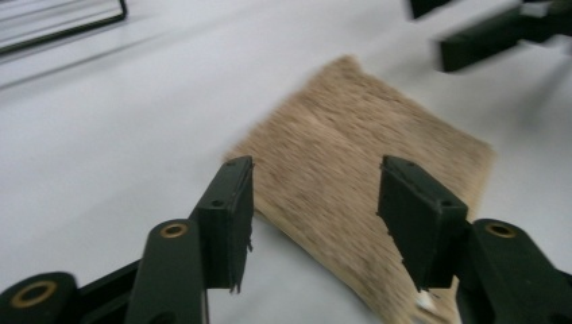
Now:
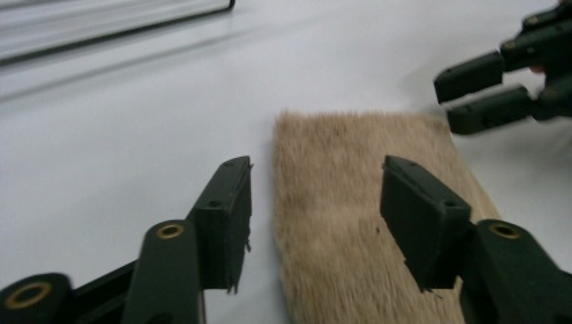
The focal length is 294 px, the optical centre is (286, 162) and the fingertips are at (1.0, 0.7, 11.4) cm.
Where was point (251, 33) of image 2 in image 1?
[149, 41]
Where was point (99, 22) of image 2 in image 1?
out of view
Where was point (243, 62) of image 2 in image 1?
[140, 75]
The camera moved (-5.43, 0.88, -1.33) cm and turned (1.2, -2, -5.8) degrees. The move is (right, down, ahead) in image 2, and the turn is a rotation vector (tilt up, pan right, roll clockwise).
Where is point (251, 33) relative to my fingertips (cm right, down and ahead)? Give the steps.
In image 1: (149, 41)
Lens distortion: small
Without the rotation = (149, 41) rotated by (-1.2, 2, 5.8) degrees = (175, 37)
Parallax in x = 175 − 251 = -76 px
Pixels from centre = 175 − 286 = -111 px
Depth = (focal length × move right − pixels from centre × move ahead) ÷ parallax = (294 × (-5.43) − (-111) × (-1.33)) ÷ (-76) = (-1596.42 − 147.63) ÷ (-76) = -1744.05 ÷ (-76) = 22.9 cm
Right of the camera = (x − centre x) × depth ÷ focal length = (251 − 286) × 22.9 ÷ 294 = -2.7 cm
Down from the camera = (y − centre y) × depth ÷ focal length = (33 − 162) × 22.9 ÷ 294 = -10.0 cm
Offset = (right, down, depth) − fingertips = (-2.7, -10.0, 22.9) − (1.0, 0.7, 11.4) = (-3.7, -10.7, 11.5) cm
Between the fingers? no
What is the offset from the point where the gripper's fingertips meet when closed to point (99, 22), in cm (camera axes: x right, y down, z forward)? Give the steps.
In image 1: out of view, so can't triangulate
Estimated depth ≈ 20.1 cm
Right of the camera ≈ -13.0 cm
Down from the camera ≈ -9.7 cm
Offset = (right, down, depth) − fingertips = (-13.0, -9.7, 20.1) − (1.0, 0.7, 11.4) = (-14.0, -10.4, 8.7) cm
Between the fingers? no
